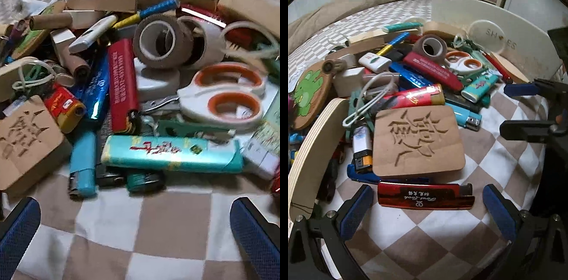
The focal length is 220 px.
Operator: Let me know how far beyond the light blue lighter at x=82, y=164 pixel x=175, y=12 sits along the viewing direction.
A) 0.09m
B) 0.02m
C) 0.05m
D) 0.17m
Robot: C)
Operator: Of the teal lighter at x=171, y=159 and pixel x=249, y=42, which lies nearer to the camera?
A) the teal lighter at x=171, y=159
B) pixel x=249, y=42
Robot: A)
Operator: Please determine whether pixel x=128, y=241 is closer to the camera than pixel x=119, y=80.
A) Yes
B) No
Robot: A)
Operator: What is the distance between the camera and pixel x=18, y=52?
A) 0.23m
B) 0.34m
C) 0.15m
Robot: A)
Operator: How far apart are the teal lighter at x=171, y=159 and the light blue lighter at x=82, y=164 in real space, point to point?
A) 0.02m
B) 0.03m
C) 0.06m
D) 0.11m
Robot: C)
